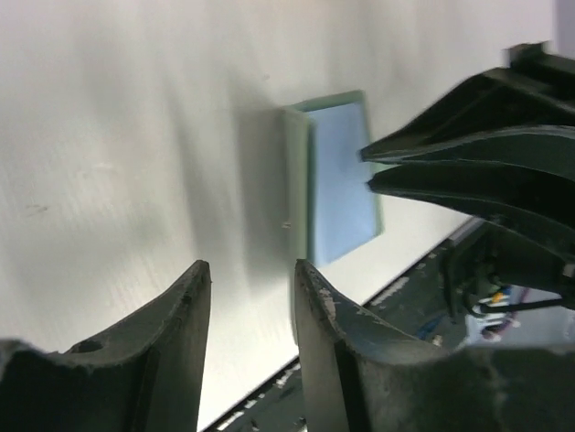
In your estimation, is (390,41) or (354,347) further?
(390,41)

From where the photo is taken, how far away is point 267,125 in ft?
0.739

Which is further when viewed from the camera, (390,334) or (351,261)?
(351,261)

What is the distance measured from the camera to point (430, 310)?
36.3cm

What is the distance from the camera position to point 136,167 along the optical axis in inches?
6.95

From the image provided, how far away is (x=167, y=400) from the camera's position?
0.071 meters

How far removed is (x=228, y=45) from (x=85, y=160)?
95mm

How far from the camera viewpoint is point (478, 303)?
413 millimetres

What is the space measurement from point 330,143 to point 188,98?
0.089m

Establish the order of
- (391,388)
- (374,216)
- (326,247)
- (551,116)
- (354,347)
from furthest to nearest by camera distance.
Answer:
(374,216), (326,247), (551,116), (354,347), (391,388)

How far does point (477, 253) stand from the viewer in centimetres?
40.0

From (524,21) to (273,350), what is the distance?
0.443 m

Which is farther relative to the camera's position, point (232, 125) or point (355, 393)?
point (232, 125)

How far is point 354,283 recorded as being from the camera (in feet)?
0.956

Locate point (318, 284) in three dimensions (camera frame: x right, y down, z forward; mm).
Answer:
(9, 20, 114)

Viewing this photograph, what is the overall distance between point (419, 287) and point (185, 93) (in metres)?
0.259

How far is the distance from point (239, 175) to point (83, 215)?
0.083 m

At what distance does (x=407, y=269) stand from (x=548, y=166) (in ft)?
0.590

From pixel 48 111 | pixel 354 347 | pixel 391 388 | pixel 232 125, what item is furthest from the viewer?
pixel 232 125

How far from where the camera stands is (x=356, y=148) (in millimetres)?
258

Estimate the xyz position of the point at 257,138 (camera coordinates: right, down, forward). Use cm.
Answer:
(-1.7, -4.3, 22.2)

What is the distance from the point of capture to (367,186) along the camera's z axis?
0.266 meters

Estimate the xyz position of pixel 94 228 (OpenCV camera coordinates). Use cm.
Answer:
(-8.5, 0.5, 16.7)
